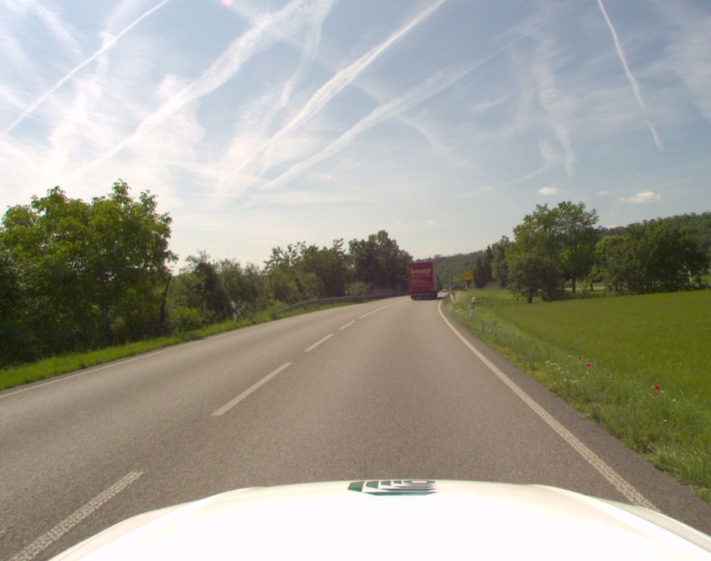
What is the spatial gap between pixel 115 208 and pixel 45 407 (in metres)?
11.5

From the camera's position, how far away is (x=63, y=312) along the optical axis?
16.3 metres

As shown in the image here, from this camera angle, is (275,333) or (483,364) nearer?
(483,364)

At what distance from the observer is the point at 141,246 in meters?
20.0

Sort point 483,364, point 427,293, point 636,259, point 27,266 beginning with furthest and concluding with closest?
point 636,259 > point 427,293 > point 27,266 > point 483,364

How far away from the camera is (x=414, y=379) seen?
8.26 m

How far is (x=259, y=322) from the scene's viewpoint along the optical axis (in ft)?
76.5

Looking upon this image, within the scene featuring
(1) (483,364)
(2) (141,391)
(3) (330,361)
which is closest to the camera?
(2) (141,391)

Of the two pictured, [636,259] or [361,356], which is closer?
[361,356]

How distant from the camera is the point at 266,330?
18.7 m

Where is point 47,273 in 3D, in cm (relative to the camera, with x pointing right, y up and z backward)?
(-898, 20, -1617)

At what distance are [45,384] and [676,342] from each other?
18.3 m

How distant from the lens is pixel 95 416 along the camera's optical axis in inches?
258

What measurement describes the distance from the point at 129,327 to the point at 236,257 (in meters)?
16.3

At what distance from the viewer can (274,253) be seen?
2290 inches

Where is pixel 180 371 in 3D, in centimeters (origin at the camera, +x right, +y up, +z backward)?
(-316, -163, -993)

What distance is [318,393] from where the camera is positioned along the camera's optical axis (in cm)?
736

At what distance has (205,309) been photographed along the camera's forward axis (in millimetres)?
26113

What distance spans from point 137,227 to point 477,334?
38.2 feet

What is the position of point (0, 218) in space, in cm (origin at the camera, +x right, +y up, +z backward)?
(-1176, 204, -1842)

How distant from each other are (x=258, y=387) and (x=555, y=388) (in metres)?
4.24

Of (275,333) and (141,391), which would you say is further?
(275,333)

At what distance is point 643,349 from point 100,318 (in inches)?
717
